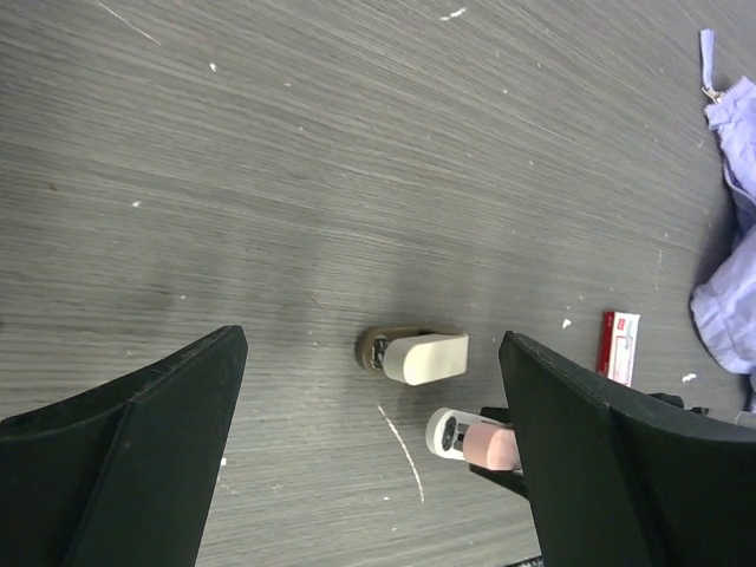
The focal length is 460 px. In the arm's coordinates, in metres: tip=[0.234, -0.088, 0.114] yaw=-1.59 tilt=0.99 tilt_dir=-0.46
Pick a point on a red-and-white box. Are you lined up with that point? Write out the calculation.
Red-and-white box: at (620, 325)
Where the gripper would land if it went straight down: (263, 313)
Offset right in the picture ≈ 0.310 m
Offset up in the picture ≈ -0.021 m
Picture right, in the arm's axes = (cos(yaw), sin(yaw)) = (cos(-1.59), sin(-1.59)) = (-0.019, -1.000)
Picture up, in the arm's axes = (-sin(yaw), cos(yaw)) = (1.000, -0.019)
Move = offset right × picture right + offset up × picture up = 0.310 × (-0.019, -1.000) + (-0.021) × (1.000, -0.019) = (-0.027, -0.310) m
Goal = tip + move = (0.234, -0.088) + (-0.027, -0.310) = (0.207, -0.398) m
Length of the move = √((-0.027)² + (-0.310)²) = 0.311 m
Lined up (within 0.02 m)? 0.311 ≥ 0.02, so no
